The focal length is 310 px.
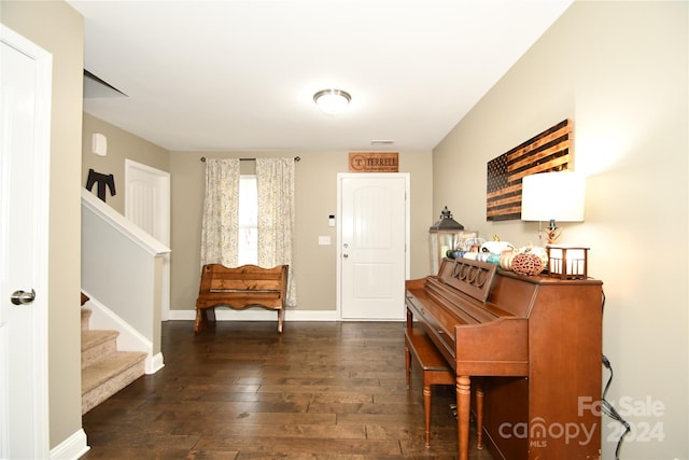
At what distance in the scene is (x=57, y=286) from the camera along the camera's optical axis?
5.32 ft

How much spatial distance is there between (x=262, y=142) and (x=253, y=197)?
802 mm

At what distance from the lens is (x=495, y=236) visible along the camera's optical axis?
7.30 ft

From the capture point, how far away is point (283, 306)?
4.20m

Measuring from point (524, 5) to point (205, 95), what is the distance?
7.82 feet

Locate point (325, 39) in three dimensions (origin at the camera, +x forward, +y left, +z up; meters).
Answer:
(1.90, 0.11, 1.16)

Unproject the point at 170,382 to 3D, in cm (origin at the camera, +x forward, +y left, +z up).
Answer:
(262, 145, -128)

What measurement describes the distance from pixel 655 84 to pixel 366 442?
7.21 ft

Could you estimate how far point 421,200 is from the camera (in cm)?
448

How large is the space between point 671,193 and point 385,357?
2.57 meters

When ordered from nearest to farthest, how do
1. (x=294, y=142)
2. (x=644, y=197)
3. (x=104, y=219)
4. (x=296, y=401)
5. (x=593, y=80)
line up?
(x=644, y=197), (x=593, y=80), (x=296, y=401), (x=104, y=219), (x=294, y=142)

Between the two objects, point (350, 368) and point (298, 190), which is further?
point (298, 190)

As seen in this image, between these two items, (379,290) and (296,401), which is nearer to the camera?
(296,401)

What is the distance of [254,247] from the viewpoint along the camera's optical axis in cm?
446

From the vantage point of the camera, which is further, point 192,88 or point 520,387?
point 192,88

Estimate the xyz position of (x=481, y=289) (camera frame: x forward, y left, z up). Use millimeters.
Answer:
(1773, -778, -336)

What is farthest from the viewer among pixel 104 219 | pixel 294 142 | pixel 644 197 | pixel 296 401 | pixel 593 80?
pixel 294 142

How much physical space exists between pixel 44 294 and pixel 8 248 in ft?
0.89

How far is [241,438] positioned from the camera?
1.90 meters

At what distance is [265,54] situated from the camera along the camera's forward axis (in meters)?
2.07

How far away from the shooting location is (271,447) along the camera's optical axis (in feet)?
5.98

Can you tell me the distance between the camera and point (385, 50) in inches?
79.0

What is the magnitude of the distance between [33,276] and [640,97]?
2.76m
